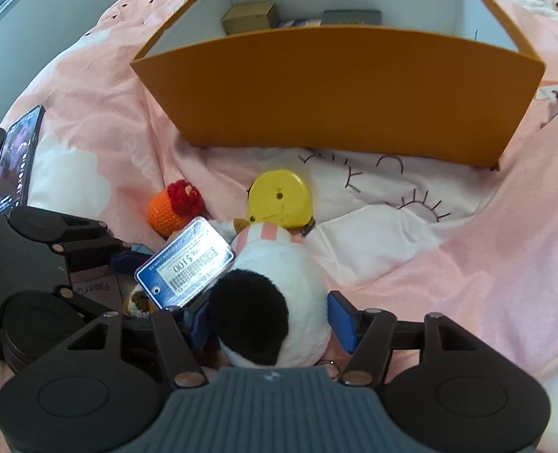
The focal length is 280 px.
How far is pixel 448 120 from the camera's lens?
0.170 meters

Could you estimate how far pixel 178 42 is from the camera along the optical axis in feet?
0.740

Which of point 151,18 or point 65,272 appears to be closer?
point 65,272

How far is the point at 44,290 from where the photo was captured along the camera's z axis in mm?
104

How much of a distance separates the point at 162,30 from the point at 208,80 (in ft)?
0.295

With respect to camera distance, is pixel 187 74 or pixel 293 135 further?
pixel 293 135

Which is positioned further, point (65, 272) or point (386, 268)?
point (386, 268)

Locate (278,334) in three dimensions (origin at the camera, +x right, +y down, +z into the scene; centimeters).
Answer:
(0.0, 4.6, 11.6)

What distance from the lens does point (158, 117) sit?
27.6cm

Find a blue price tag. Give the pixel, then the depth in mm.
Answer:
[186,270], 167 mm

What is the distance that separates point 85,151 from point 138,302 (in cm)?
15.8

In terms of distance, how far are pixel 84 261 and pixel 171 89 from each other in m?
0.147

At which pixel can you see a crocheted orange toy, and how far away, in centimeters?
(172, 207), 22.0 centimeters

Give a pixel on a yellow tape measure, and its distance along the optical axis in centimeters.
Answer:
(281, 197), 23.3 centimeters

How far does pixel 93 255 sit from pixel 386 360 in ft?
0.559

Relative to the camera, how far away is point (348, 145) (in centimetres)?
22.8

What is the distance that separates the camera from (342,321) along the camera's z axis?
107 millimetres

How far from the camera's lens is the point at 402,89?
161mm

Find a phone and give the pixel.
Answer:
(14, 159)

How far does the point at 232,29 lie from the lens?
0.969 ft

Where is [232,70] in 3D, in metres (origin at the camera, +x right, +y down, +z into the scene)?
(-0.032, -0.109, 0.177)
